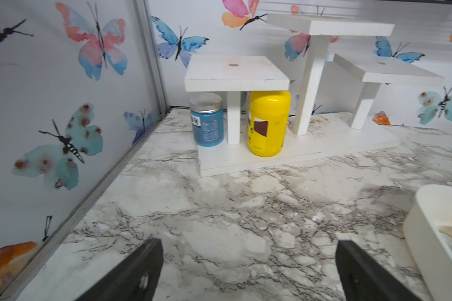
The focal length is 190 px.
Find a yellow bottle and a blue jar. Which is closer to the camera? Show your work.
Yellow bottle: at (268, 102), depth ≈ 29.7 cm
Blue jar: at (205, 104), depth ≈ 33.8 cm
Comparison: 29.7 < 33.8
Closer: yellow bottle
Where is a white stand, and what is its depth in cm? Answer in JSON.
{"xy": [322, 26], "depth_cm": 24.8}
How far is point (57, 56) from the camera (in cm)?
28.1
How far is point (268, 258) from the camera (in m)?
0.237
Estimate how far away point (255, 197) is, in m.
0.307
